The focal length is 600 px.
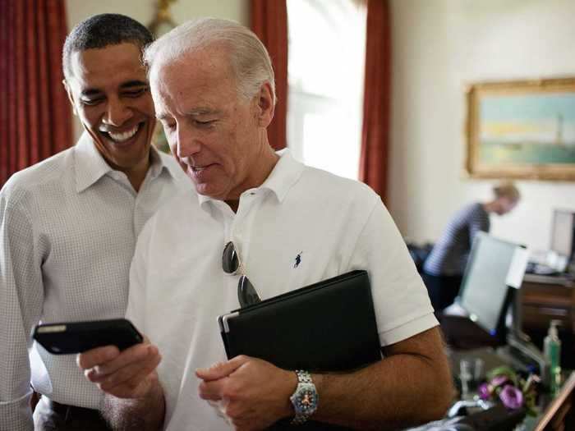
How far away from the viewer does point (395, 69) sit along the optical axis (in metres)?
6.33

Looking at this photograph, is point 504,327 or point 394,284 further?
point 504,327

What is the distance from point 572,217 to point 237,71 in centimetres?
426

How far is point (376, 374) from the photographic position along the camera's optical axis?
1210 mm

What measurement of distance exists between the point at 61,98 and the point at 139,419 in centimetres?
201

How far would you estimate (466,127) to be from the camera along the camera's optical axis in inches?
234

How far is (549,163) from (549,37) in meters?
1.18

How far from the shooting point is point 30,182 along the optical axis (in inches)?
57.8

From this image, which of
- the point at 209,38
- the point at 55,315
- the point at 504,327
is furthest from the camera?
the point at 504,327

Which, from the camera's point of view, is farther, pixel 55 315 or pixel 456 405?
pixel 456 405

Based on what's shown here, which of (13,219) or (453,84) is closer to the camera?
(13,219)

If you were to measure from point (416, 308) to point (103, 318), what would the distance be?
0.79 metres

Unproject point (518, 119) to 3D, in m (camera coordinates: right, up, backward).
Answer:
(2.22, 0.92, -5.71)

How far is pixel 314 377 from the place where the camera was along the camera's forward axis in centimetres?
115

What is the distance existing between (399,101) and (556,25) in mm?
1633

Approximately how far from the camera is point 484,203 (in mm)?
5141

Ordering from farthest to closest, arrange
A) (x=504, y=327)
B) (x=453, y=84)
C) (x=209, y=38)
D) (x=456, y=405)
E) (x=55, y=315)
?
(x=453, y=84)
(x=504, y=327)
(x=456, y=405)
(x=55, y=315)
(x=209, y=38)

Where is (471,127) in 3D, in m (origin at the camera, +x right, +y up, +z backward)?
(1.83, 0.88, -5.93)

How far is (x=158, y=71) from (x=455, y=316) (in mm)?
2639

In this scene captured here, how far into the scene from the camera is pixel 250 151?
4.37 ft

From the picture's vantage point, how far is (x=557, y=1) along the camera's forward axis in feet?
18.0

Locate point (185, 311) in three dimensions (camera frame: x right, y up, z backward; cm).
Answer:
(-23, -21, -133)

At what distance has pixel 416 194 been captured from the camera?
630cm
